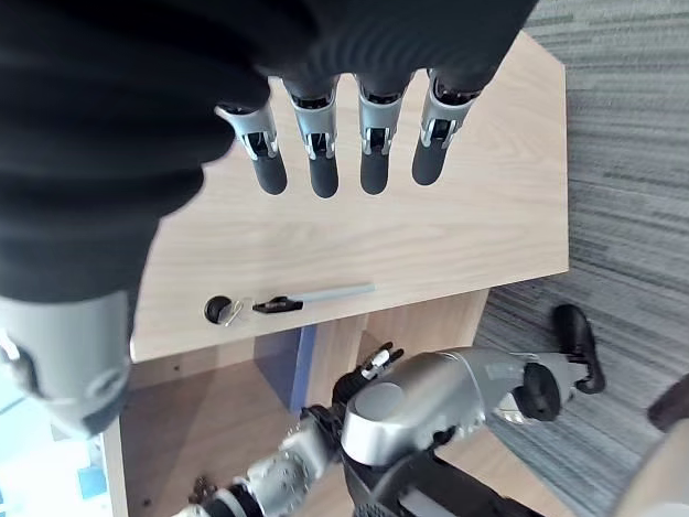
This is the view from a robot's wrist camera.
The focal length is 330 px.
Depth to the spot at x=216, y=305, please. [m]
0.341 m
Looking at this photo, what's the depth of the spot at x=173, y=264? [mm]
317 mm
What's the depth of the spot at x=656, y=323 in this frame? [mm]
659 mm
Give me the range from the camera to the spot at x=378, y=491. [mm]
278 mm
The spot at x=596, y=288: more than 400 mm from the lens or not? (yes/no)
Yes
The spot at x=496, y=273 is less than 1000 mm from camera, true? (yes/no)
Yes
